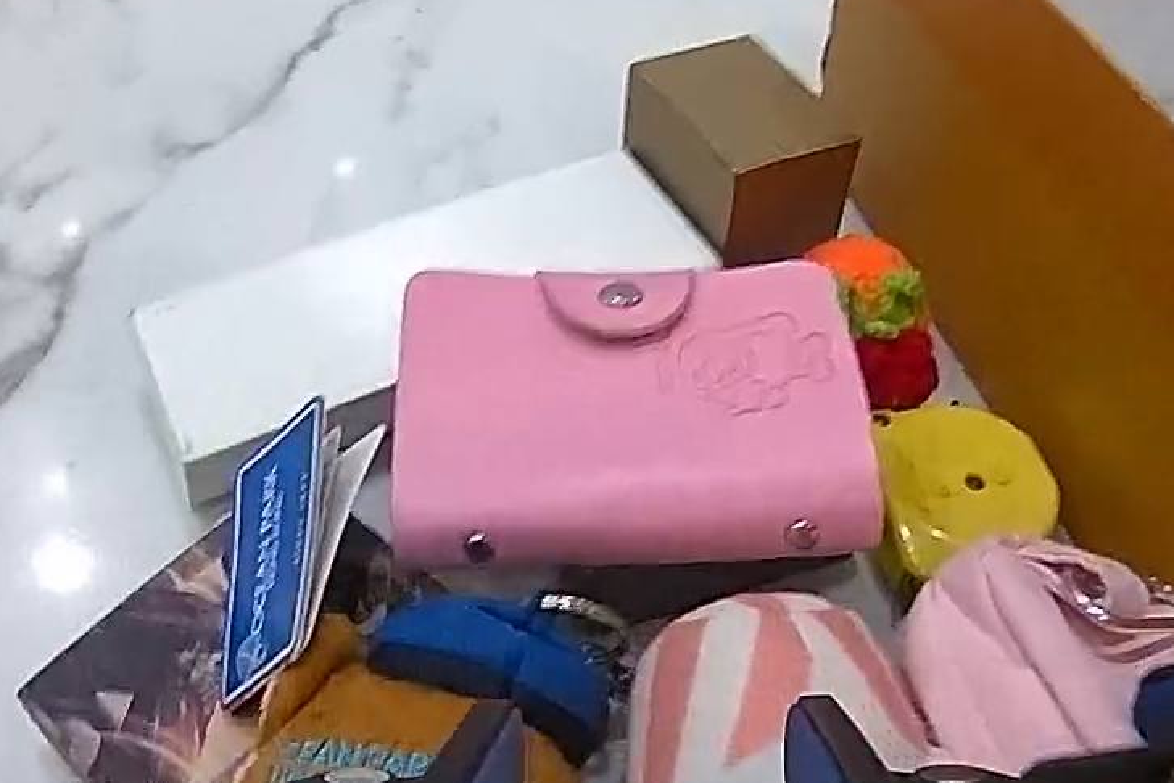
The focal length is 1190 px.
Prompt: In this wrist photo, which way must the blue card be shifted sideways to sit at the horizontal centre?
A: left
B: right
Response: B

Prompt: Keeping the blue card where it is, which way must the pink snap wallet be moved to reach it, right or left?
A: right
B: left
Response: B

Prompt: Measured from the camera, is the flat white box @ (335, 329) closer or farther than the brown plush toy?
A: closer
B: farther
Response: B

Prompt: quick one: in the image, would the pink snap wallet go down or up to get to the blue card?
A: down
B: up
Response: A

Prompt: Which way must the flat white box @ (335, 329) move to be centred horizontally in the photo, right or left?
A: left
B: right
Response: B

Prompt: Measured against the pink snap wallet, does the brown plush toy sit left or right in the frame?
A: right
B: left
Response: B

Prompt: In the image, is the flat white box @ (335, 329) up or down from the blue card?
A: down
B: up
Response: B

